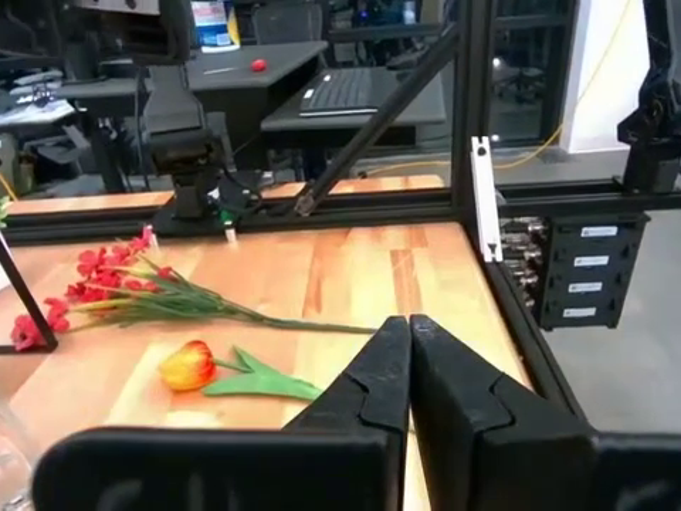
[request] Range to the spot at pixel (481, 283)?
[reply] The camera is 18.9 inches from the spot at pixel (481, 283).
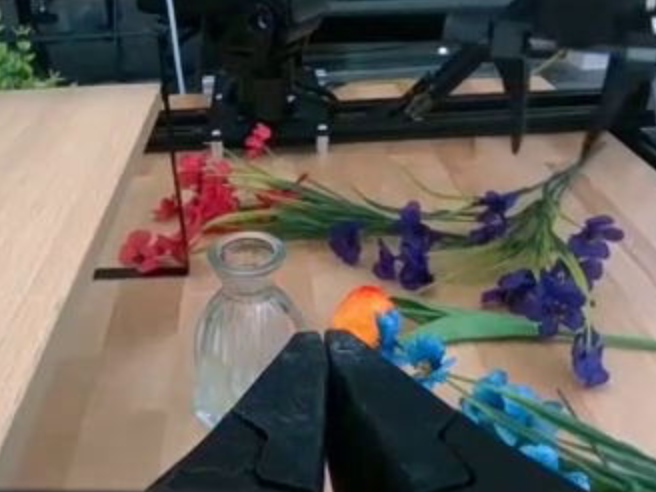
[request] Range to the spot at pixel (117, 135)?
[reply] The camera is 13.0 inches from the spot at pixel (117, 135).
